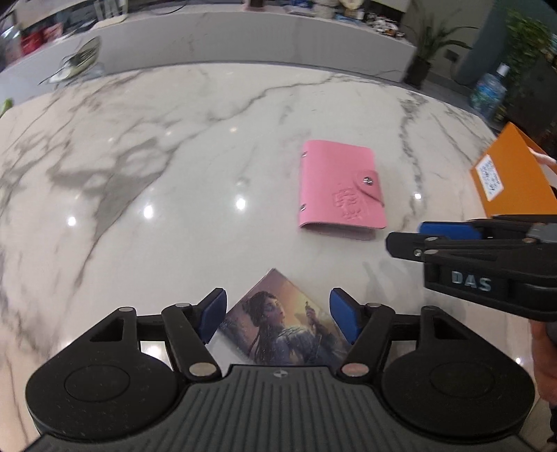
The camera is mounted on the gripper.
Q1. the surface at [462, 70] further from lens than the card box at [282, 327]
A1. Yep

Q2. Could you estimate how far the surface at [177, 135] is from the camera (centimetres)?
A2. The surface at [177, 135] sits about 25.8 cm away.

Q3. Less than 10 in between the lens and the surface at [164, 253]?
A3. Yep

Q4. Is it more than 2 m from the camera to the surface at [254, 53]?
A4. Nope

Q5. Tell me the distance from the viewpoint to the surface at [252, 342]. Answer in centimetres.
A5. I'd estimate 16.6 cm.

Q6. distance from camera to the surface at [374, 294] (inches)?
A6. I'd say 8.0 in.

